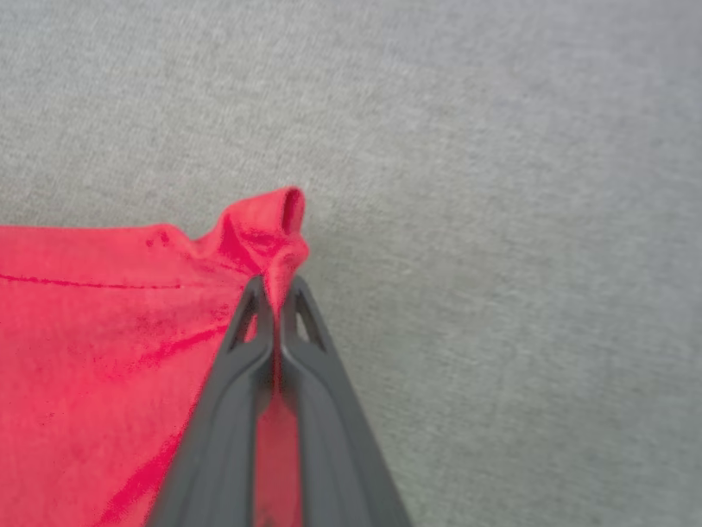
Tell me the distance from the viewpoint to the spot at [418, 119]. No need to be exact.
about 19 cm
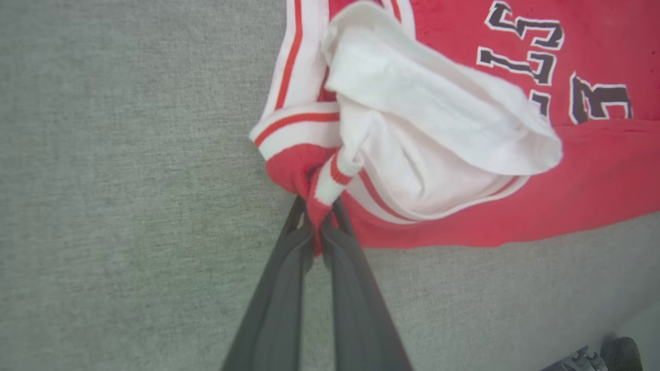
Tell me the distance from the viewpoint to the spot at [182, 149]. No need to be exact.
about 12 cm
